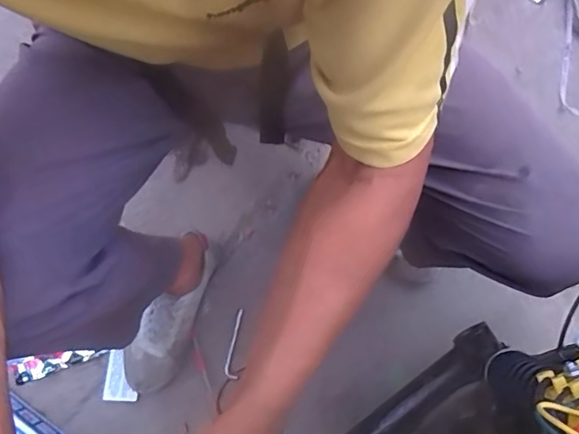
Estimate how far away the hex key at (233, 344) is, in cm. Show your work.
Edges: (238, 309), (233, 380)
True size ≈ 12.1 cm
Size in the image = sqrt((238 - 233)^2 + (380 - 309)^2) = 71 px
Focal length ≈ 480 px
Depth = focal length * true size / size in the image = 480 * 12.1 / 71 = 81.8 cm
